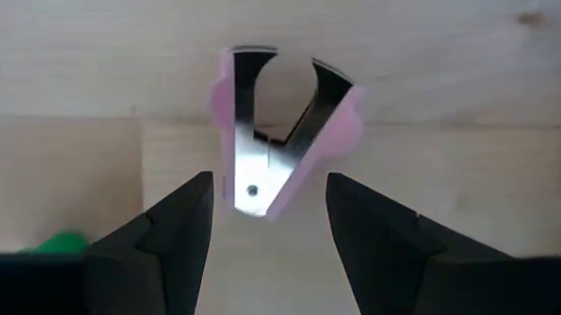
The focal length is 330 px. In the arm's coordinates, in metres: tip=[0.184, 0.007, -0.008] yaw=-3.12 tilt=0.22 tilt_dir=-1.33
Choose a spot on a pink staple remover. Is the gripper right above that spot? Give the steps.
Pink staple remover: at (258, 169)
Going straight down, the gripper lands at: (273, 185)
Gap right in the image: about -0.005 m
Gap up in the image: about 0.005 m
Image right, in the arm's axes = (cos(yaw), sin(yaw)) = (cos(-3.12), sin(-3.12)) = (-1.000, -0.022)
Image up, in the arm's axes = (-sin(yaw), cos(yaw)) = (0.022, -1.000)
Move = gap right * image right + gap up * image up = -0.005 * (-1.000, -0.022) + 0.005 * (0.022, -1.000) = (0.005, -0.005) m
New position = tip + move = (0.184, 0.007) + (0.005, -0.005) = (0.189, 0.002) m
Length of the move = sqrt(0.005^2 + (-0.005)^2) = 0.007 m
Lined up (within 0.02 m)? 0.007 < 0.02, so yes
